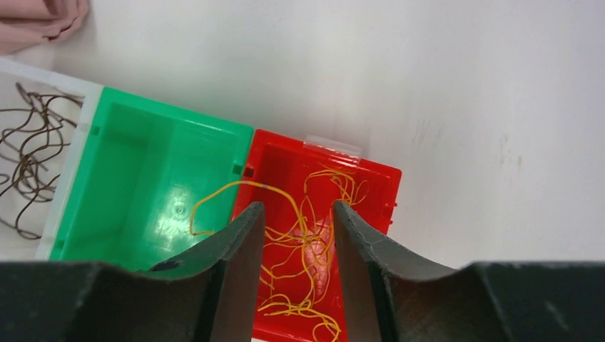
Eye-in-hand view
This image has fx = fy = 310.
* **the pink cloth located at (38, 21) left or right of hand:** left
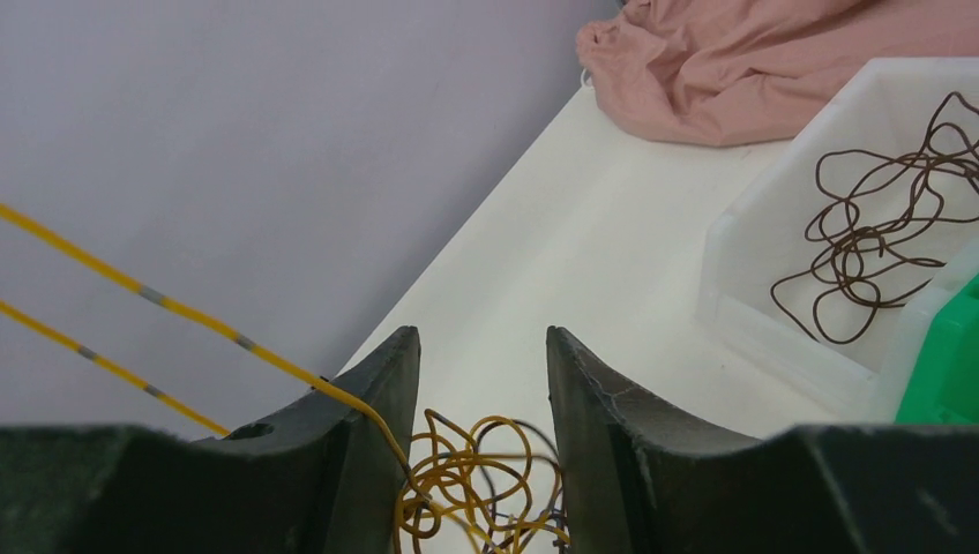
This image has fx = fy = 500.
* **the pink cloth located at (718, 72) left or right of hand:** right
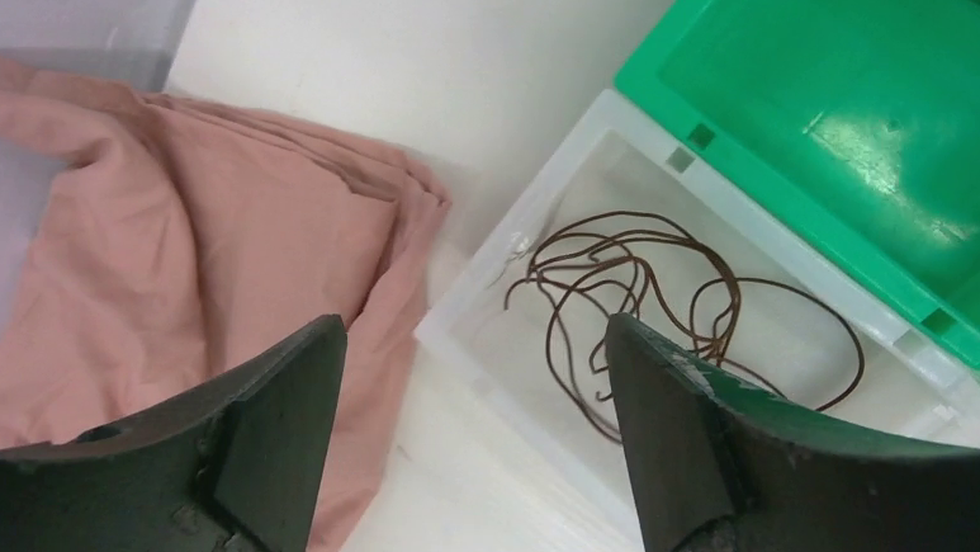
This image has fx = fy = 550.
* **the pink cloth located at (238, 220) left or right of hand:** left
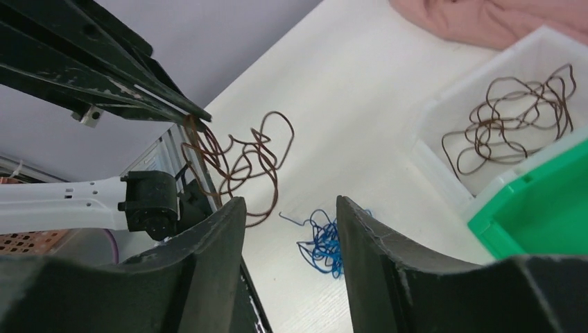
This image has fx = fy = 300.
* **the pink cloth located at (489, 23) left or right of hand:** right
